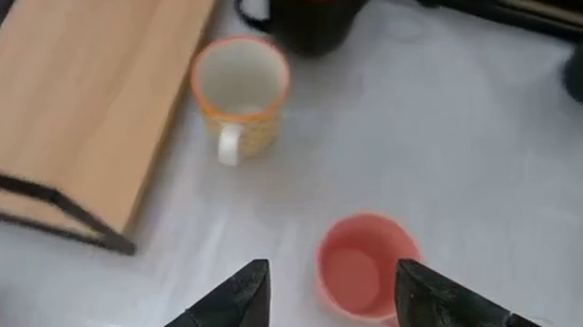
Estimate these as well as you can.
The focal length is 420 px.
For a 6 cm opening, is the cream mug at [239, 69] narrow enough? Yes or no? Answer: no
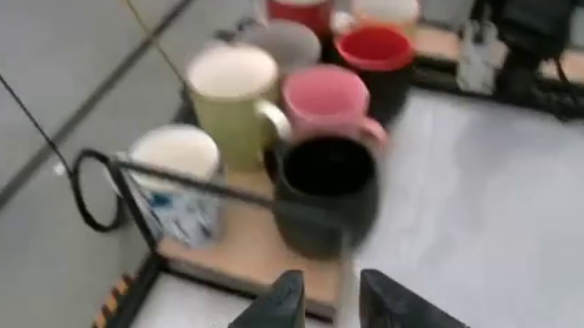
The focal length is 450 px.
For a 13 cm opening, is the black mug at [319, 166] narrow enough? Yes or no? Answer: yes
